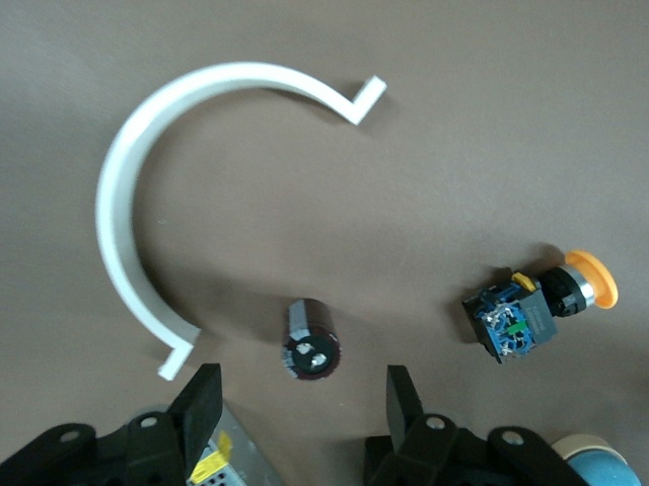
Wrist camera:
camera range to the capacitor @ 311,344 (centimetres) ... 19.4
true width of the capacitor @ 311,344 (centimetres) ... 2.7
